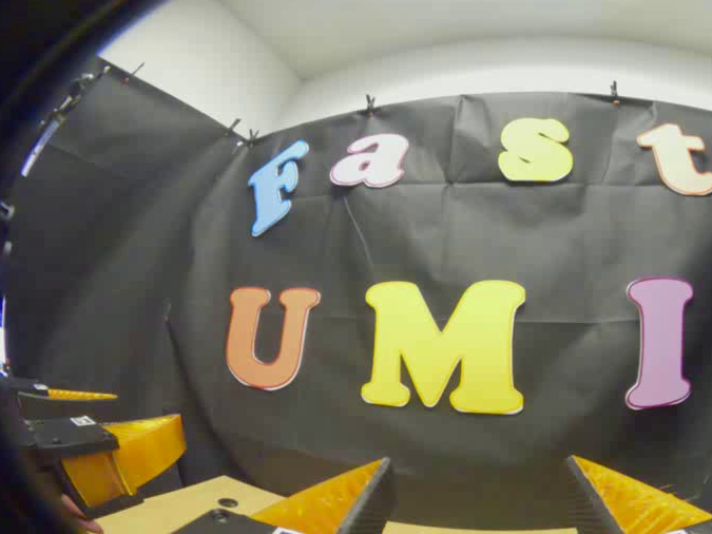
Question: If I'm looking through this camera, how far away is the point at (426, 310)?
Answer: 71.5 cm

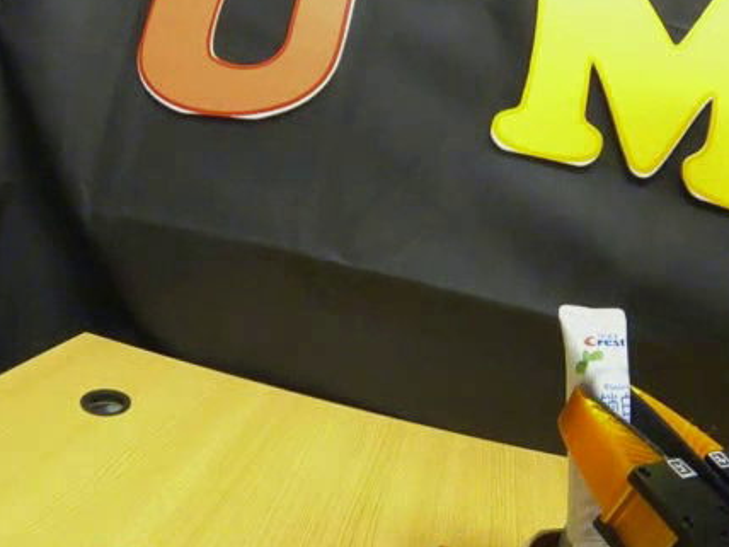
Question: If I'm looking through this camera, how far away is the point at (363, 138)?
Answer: 58.9 cm

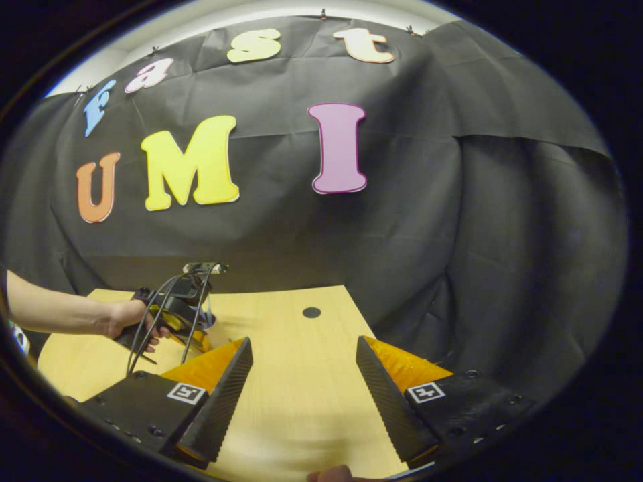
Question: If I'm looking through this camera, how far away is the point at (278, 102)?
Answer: 51.2 cm

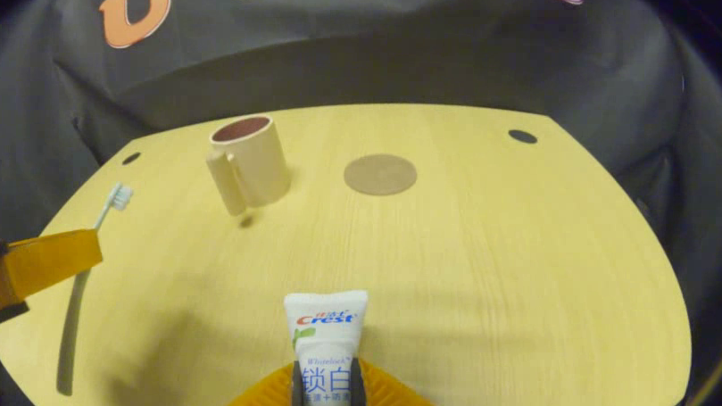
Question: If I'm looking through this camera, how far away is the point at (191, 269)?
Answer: 24.8 cm

